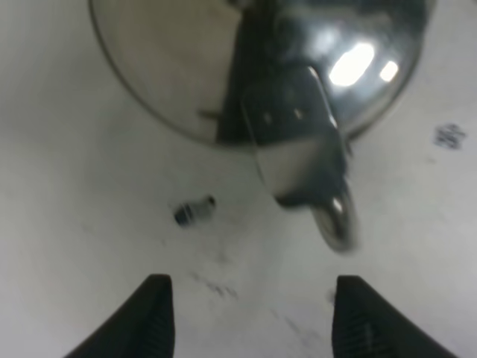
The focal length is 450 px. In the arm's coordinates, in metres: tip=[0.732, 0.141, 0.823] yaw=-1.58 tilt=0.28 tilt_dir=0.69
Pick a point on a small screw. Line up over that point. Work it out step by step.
Small screw: pixel (195, 211)
Where the gripper would land: (280, 221)
Error right in the image ≈ -0.037 m
Error up in the image ≈ 0.003 m
Image right, in the arm's axes = (cos(yaw), sin(yaw)) = (cos(-1.58), sin(-1.58)) = (-0.009, -1.000)
Image up, in the arm's axes = (-sin(yaw), cos(yaw)) = (1.000, -0.009)
Move = error right · image right + error up · image up = -0.037 · (-0.009, -1.000) + 0.003 · (1.000, -0.009) = (0.003, 0.037) m
Target = tip + move = (0.732, 0.141) + (0.003, 0.037) = (0.735, 0.178) m
Length of the move = √(0.003² + 0.037²) = 0.037 m
Lined up to begin with (within 0.02 m)? 0.037 ≥ 0.02, so no
